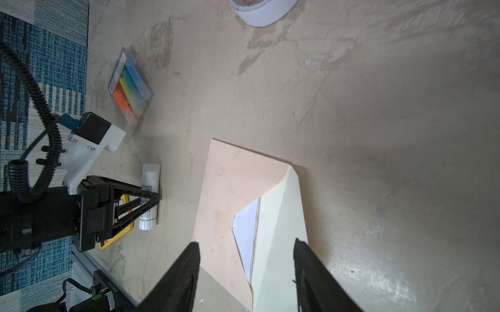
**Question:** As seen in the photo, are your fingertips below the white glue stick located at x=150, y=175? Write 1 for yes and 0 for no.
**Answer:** 1.

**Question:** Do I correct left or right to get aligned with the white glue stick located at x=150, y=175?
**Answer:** Left.

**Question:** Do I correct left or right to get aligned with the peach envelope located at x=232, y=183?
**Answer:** Left.

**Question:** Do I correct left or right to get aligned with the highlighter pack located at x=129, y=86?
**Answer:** Left.

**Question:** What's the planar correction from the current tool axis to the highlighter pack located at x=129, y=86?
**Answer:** 8.6 in to the left; 1.7 in up.

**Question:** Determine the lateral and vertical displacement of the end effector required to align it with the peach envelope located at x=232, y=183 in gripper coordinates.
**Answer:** 0.6 in to the left; 1.5 in down.

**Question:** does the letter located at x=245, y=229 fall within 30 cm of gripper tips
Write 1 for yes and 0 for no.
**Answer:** 1

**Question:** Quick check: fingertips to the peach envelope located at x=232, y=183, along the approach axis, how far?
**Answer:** 4.4 in.

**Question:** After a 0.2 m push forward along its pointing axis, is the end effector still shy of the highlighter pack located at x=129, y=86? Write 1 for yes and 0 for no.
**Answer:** 1

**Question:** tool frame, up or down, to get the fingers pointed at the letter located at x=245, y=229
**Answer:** Down.

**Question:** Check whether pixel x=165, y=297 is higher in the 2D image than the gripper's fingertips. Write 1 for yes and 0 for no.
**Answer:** 0.

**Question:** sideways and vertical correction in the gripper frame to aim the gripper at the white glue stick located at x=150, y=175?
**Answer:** 6.2 in to the left; 2.9 in down.

